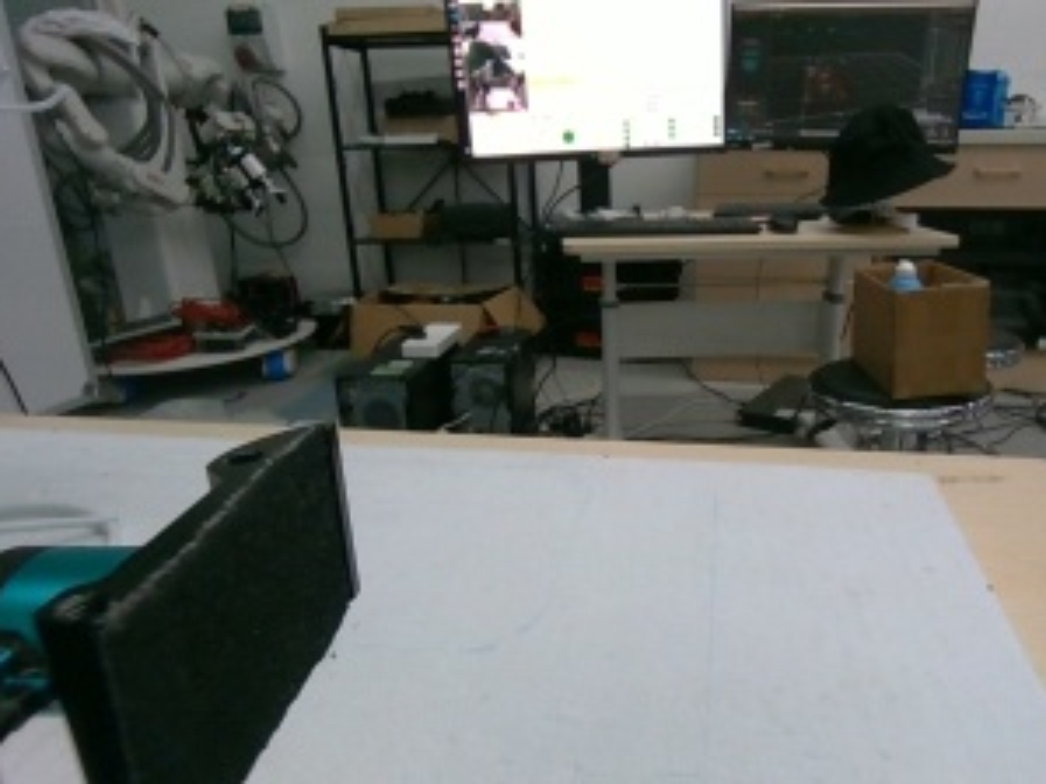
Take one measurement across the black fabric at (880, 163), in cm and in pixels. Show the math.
Physical size ≈ 17.4 cm
Opposite edges: (864, 114), (891, 193)
Size in the image = √((891 - 864)² + (193 - 114)²) = 83 px
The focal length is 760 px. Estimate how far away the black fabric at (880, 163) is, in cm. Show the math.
Distance from the camera = focal length × physical size / size in the image = 760 × 17.4 / 83 = 159.3 cm
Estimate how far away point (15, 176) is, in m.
2.342
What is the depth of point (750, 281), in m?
2.595
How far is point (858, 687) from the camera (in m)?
0.279
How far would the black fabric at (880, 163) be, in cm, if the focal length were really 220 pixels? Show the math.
Distance from the camera = focal length × physical size / size in the image = 220 × 17.4 / 83 = 46.1 cm
